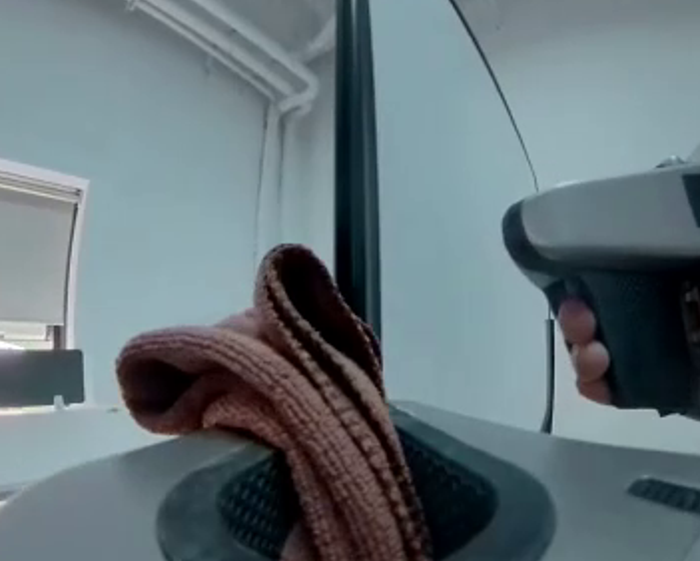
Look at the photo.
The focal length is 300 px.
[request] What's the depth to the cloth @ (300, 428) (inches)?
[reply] 2.7 inches
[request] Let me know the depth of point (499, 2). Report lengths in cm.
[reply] 150.1 centimeters
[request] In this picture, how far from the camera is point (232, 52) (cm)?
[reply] 148.3 centimeters
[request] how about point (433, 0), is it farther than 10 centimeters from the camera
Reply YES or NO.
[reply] YES
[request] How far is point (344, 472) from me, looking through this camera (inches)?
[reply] 2.6 inches
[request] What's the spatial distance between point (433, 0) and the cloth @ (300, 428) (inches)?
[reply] 18.0 inches
